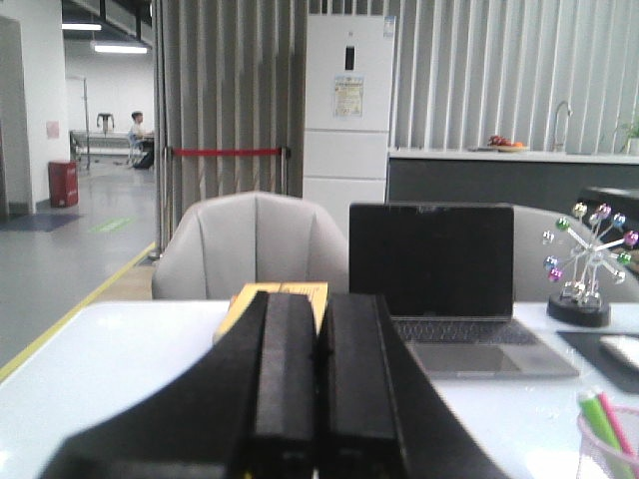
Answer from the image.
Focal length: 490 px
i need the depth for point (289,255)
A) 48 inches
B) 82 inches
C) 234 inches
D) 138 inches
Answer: A
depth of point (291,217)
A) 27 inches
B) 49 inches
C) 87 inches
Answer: B
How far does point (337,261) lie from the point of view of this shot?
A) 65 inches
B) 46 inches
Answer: B
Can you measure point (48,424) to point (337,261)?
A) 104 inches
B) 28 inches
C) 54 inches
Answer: B
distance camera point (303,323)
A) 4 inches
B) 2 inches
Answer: A
